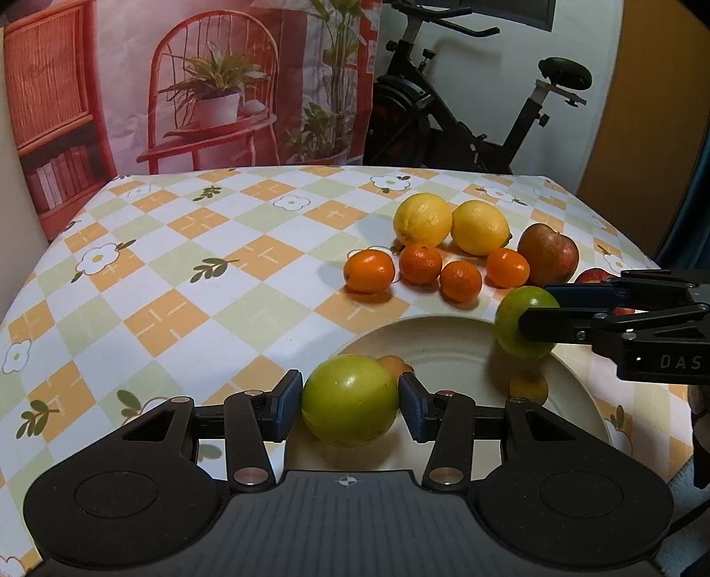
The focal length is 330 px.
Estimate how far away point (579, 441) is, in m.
0.060
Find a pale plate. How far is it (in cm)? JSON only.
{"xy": [572, 377], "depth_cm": 18.9}
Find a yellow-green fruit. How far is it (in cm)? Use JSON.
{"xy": [350, 399], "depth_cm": 13.2}
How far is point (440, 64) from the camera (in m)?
1.257
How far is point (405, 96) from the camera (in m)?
1.184
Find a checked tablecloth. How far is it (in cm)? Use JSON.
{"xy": [177, 266], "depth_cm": 28.4}
